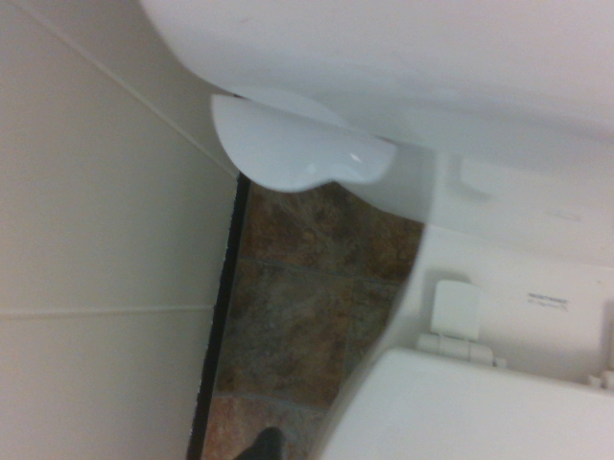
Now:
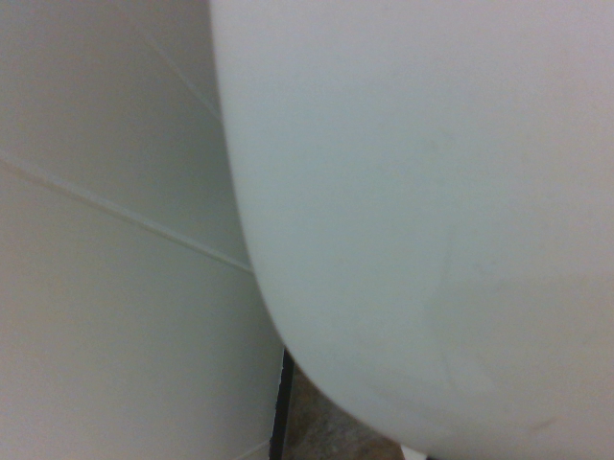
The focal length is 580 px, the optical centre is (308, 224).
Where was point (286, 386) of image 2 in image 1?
[232, 266]
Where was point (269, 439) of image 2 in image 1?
[213, 306]
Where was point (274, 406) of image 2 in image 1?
[220, 279]
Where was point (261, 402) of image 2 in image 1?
[207, 270]
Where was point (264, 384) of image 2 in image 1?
[210, 256]
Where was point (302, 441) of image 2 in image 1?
[244, 316]
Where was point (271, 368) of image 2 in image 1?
[218, 245]
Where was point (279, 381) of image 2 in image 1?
[225, 259]
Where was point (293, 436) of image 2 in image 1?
[236, 311]
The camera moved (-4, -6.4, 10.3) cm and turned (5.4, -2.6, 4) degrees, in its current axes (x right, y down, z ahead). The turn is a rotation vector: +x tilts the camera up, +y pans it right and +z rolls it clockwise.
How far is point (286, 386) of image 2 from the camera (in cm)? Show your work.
Match in image 1: (232, 266)
Lens distortion: small
Corrected for the turn = (232, 266) rotated by (-5.4, 2.6, -4) degrees = (263, 325)
Parallax in y = 325 − 386 = -61 px
Pixels from centre = 325 − 224 = 101 px
Depth = (focal length × move down − pixels from centre × move ahead) ÷ parallax = (580 × (-6.4) − 101 × 10.3) ÷ (-61) = (-3712 − 1040.3) ÷ (-61) = -4752.3 ÷ (-61) = 77.9 cm
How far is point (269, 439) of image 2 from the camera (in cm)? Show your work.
Match in image 1: (213, 306)
Lens distortion: small
Corrected for the turn = (213, 306) rotated by (-5.4, 2.6, -4) degrees = (246, 368)
Parallax in y = 368 − 439 = -71 px
Pixels from centre = 368 − 224 = 144 px
Depth = (focal length × move down − pixels from centre × move ahead) ÷ parallax = (580 × (-6.4) − 144 × 10.3) ÷ (-71) = (-3712 − 1483.2) ÷ (-71) = -5195.2 ÷ (-71) = 73.2 cm
